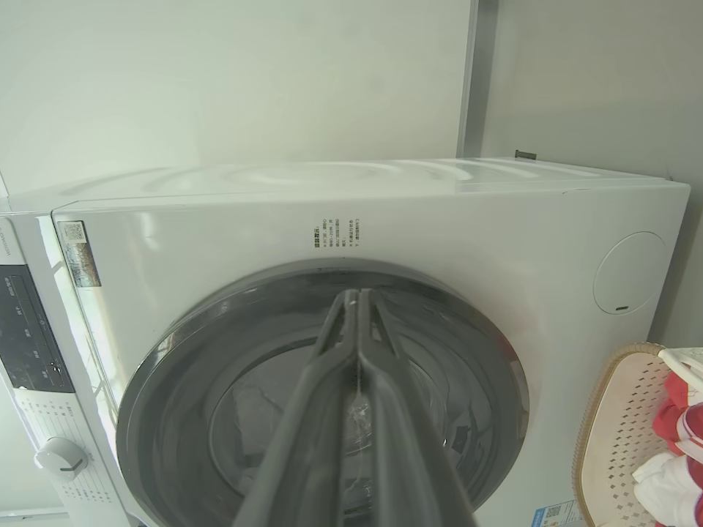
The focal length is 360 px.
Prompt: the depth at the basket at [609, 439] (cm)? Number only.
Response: 42.5

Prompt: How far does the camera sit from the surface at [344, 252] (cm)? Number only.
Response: 39.6

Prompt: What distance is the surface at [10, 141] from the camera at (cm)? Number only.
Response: 87.6

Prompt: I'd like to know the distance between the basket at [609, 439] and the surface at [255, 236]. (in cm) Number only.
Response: 50.8

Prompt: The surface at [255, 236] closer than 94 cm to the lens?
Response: yes

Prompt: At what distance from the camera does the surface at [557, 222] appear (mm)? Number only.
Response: 406

